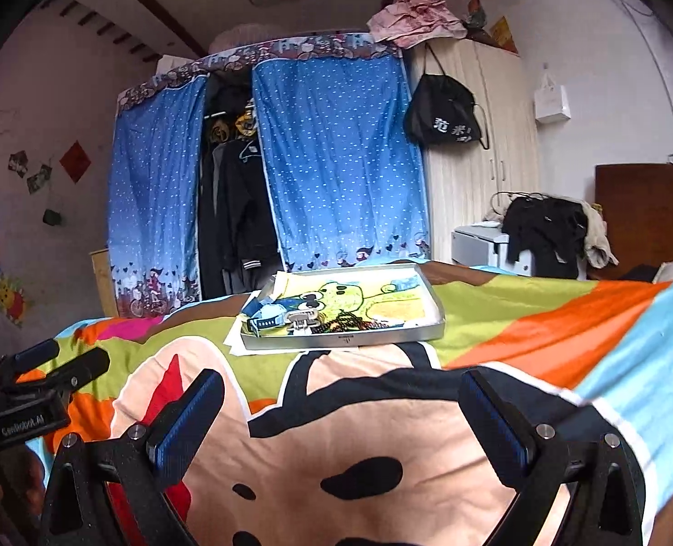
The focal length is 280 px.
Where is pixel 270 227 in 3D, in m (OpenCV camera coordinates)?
(-0.302, -0.209, 1.241)

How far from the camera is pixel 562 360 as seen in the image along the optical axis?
10.47 inches

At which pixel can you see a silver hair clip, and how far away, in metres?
(303, 320), 0.476 metres

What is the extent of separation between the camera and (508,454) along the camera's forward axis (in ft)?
0.191

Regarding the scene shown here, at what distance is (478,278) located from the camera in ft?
1.989

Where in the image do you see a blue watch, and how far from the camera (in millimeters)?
(270, 318), 473 millimeters

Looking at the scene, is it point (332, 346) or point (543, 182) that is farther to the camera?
point (543, 182)

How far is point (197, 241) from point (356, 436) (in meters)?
1.155

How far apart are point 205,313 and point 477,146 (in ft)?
4.238

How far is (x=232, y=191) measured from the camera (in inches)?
45.45

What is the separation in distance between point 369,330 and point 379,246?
29.51 inches

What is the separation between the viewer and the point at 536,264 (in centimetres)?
77.4

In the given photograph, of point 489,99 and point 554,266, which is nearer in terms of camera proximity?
point 554,266

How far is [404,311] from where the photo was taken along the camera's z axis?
51.7 cm

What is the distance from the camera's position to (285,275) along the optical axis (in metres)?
0.652

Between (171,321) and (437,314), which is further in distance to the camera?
(171,321)

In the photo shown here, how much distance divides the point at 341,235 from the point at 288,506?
1050 mm

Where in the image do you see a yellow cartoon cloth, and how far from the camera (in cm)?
[373,296], 57.9 cm

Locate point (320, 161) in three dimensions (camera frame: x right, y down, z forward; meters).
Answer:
(-0.069, -0.480, 1.130)

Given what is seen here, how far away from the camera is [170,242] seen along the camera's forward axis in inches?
45.59
